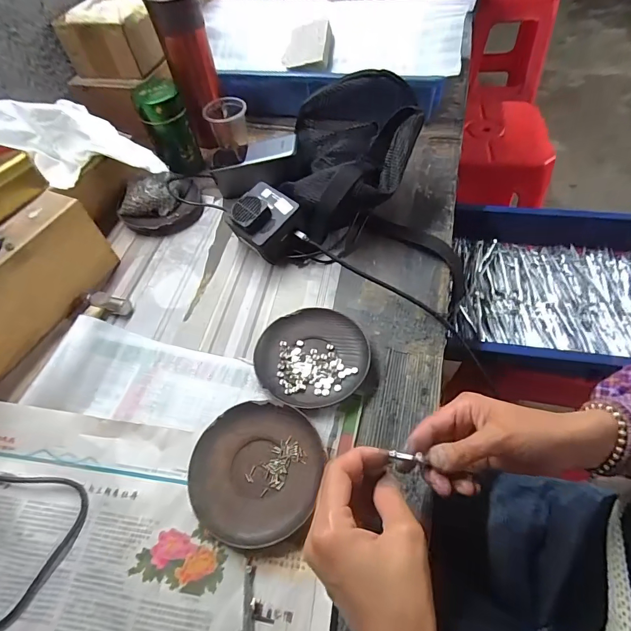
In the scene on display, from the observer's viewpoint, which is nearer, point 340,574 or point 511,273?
point 340,574

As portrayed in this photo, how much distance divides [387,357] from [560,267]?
1.317ft

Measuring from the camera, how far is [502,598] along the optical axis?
1.129 feet

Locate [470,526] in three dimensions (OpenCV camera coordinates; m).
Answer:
(0.166, 0.226, 0.398)

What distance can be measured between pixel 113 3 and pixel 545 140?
87.7 centimetres

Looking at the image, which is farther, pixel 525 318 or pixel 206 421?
pixel 525 318

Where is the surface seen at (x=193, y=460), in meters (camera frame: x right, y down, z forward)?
(-0.110, 0.130, 0.335)

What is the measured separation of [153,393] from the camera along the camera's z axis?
38.8 cm

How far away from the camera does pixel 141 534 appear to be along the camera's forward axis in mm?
311

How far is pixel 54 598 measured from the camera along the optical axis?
0.292 meters

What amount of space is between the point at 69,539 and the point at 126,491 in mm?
54

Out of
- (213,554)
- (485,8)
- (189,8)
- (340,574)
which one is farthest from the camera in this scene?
(485,8)

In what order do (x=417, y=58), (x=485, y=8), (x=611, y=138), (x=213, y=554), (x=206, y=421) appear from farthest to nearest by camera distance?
(x=611, y=138)
(x=485, y=8)
(x=417, y=58)
(x=206, y=421)
(x=213, y=554)

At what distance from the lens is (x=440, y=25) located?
21.55 inches

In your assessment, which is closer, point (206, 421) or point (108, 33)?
point (206, 421)

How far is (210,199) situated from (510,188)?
2.254ft

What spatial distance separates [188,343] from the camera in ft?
1.381

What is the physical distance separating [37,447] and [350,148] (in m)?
0.521

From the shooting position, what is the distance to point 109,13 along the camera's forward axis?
0.513 m

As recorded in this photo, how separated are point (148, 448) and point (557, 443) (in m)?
0.347

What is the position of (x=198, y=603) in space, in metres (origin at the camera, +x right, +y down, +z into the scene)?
(-0.089, 0.220, 0.284)

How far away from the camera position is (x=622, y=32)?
6.027ft

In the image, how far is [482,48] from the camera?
1579 mm
